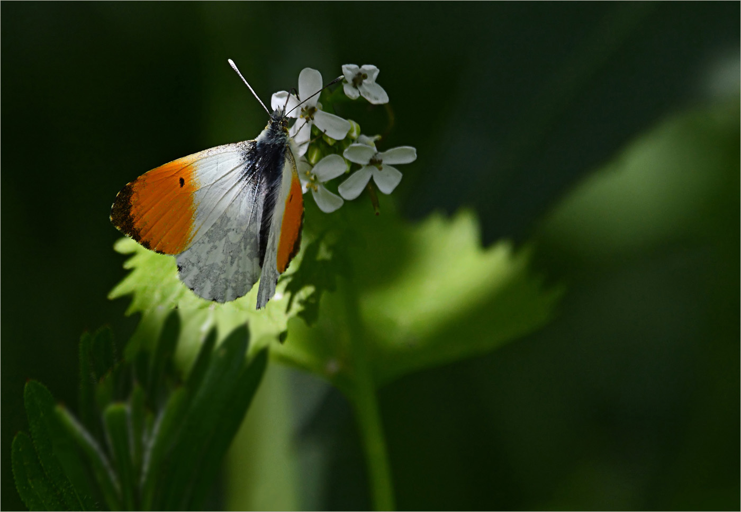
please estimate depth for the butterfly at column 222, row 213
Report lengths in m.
roughly 0.105 m
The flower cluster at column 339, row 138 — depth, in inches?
roughly 3.7 in
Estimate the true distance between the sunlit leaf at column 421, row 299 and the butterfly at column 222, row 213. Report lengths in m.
roughly 0.037 m
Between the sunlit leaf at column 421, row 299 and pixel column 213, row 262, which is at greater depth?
the sunlit leaf at column 421, row 299
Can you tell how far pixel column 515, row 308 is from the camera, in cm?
roughly 12.5 cm
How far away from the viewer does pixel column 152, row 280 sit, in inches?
roughly 4.1 in
